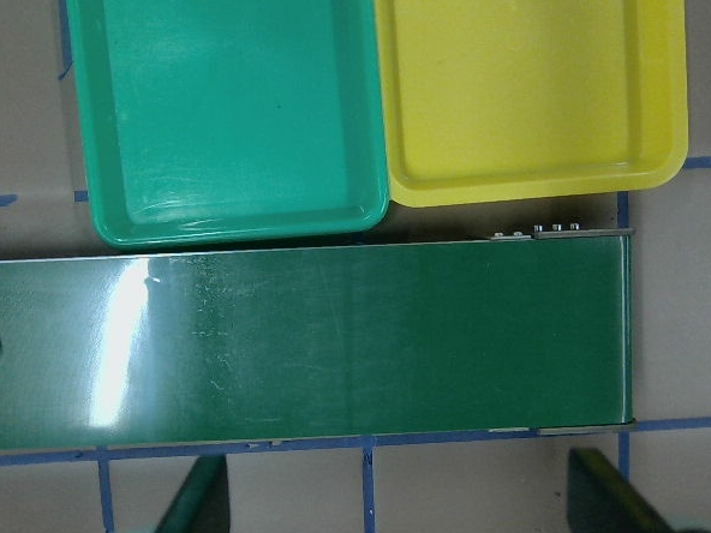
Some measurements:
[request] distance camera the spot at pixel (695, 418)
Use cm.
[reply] 51.8
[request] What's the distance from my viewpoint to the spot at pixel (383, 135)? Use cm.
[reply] 46.2
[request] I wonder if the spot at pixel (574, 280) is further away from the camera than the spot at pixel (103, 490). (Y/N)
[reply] N
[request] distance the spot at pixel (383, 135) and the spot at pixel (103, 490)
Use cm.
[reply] 41.4
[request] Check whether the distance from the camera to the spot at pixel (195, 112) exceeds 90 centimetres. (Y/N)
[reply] N
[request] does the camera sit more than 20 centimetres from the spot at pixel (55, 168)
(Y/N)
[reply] Y
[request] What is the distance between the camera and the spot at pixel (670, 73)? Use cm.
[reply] 45.8
